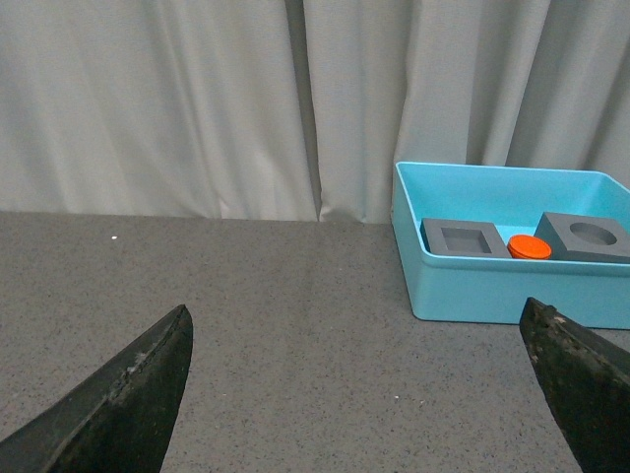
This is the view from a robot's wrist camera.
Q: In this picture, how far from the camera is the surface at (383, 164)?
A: That's 60.9 centimeters.
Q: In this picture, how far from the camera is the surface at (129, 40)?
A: That's 50.4 centimeters.
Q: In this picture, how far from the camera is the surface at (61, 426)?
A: That's 6.1 centimeters.
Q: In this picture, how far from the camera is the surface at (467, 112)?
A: That's 54.7 centimeters.
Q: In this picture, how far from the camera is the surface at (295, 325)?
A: That's 45.7 centimeters.
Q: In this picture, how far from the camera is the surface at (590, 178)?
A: That's 60.4 centimeters.
